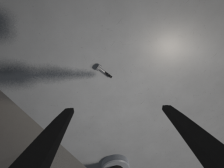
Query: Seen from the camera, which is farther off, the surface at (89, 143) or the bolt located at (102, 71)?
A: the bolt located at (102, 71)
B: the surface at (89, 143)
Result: B
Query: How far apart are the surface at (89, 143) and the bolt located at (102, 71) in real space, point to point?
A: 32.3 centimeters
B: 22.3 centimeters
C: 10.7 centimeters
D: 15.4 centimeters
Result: B
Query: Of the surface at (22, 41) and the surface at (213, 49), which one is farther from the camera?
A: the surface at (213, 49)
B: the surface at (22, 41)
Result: A
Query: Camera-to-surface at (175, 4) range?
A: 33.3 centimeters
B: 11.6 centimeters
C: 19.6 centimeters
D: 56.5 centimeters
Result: C
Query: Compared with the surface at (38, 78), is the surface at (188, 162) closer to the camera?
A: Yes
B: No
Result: B
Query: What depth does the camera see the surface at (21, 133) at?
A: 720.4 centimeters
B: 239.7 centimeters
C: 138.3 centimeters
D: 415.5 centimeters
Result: C
